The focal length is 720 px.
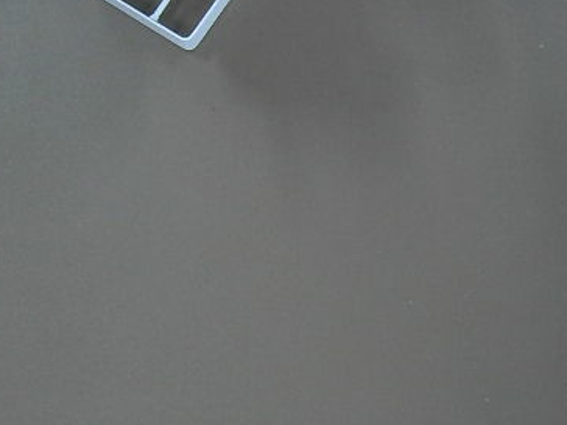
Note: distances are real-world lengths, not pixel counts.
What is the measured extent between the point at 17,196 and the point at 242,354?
0.159 meters

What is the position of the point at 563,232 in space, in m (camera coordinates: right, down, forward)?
(0.165, 0.012, 0.416)

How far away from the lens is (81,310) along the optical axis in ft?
1.381

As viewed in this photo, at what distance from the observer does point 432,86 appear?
1.438ft

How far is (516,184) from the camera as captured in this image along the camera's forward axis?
0.423m

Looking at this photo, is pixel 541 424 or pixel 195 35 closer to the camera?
pixel 541 424

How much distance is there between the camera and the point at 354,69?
0.443 meters

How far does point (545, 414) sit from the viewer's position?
395 millimetres

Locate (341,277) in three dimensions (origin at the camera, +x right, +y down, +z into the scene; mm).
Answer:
(34, 38, 417)

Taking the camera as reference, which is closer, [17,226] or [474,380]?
[474,380]

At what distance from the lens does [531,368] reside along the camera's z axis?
401mm

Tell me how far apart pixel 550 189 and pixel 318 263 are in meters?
0.146

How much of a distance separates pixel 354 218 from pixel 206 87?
12.0cm

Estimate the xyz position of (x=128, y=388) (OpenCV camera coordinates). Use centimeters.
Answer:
(-8.6, 9.8, 41.1)

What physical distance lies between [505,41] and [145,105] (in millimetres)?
223

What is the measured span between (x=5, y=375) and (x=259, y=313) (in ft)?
0.471

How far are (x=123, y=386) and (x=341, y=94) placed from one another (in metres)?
0.211

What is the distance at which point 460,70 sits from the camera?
0.440m

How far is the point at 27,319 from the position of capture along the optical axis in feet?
1.383

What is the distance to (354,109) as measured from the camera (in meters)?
0.438

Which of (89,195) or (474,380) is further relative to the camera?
(89,195)
